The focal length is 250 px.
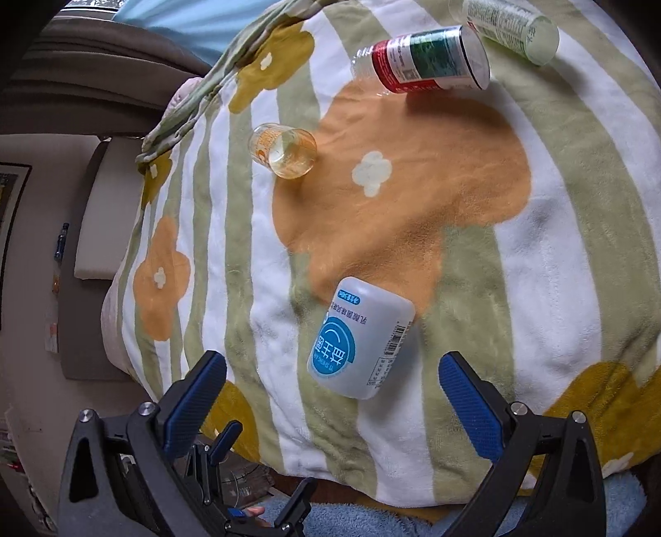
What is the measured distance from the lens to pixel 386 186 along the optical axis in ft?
0.661

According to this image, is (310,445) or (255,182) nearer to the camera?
(310,445)

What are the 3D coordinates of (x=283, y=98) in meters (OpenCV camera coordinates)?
(-0.071, -0.271, 0.300)

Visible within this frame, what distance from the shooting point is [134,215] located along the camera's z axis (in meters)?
0.759

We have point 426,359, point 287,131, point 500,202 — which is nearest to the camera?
point 500,202

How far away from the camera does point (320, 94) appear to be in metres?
0.256

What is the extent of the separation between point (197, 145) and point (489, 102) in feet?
1.842

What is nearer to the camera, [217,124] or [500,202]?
[500,202]

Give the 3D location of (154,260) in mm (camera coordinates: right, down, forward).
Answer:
(-431, -50, 511)

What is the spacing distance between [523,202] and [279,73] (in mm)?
401

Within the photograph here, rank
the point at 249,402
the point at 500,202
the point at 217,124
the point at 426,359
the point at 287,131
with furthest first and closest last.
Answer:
the point at 217,124 → the point at 249,402 → the point at 287,131 → the point at 426,359 → the point at 500,202

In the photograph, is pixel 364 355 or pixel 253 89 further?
pixel 253 89

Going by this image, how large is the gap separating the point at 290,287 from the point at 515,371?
0.727 feet

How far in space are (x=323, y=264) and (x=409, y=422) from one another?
16.0 centimetres

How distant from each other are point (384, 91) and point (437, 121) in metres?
0.075

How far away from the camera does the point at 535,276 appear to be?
12.5cm

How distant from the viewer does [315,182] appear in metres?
0.253

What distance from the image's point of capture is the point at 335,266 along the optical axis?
0.229 metres

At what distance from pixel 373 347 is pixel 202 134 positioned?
575mm

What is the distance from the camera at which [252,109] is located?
34.5 centimetres

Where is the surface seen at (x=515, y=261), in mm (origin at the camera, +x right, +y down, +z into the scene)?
(121, -13, 135)

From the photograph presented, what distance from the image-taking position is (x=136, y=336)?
485mm

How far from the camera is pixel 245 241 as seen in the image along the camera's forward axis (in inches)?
12.81
